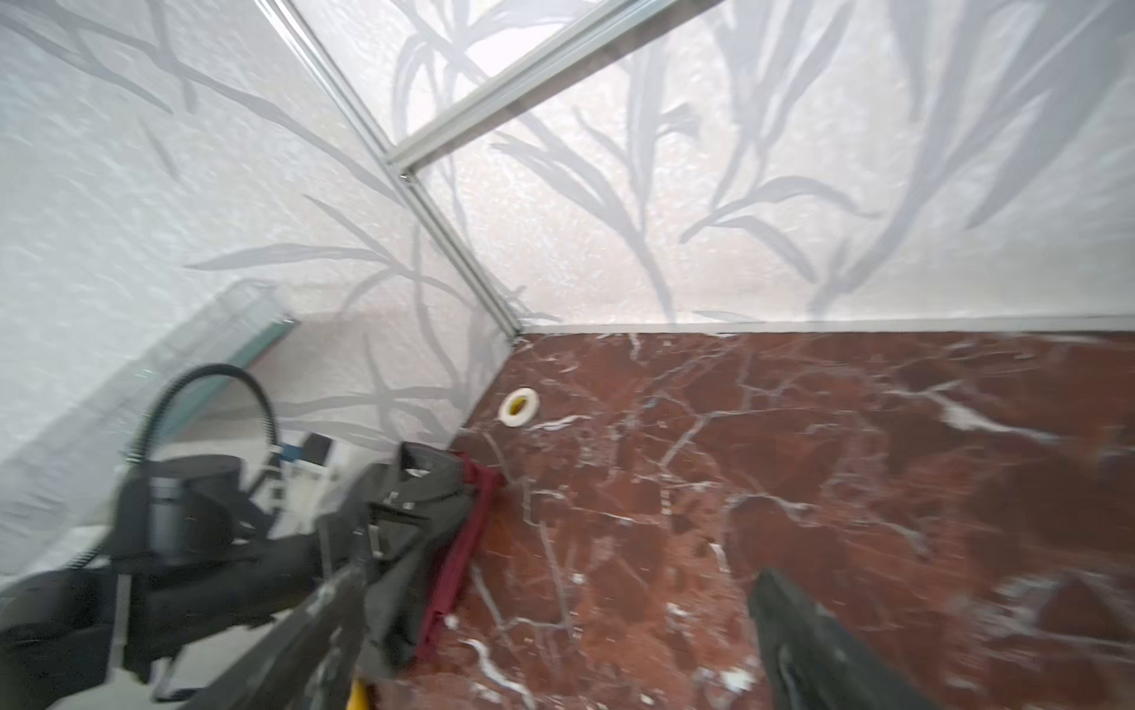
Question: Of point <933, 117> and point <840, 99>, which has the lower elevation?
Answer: point <933, 117>

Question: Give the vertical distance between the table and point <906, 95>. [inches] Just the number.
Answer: 8.5

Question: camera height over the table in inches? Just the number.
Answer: 16.2

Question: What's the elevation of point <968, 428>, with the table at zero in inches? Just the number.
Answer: 0.0

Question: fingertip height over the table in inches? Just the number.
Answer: 12.9

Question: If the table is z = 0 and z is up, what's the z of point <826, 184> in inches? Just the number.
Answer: 6.1

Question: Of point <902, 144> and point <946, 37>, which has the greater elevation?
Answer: point <946, 37>

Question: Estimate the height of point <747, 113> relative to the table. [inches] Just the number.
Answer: 9.8

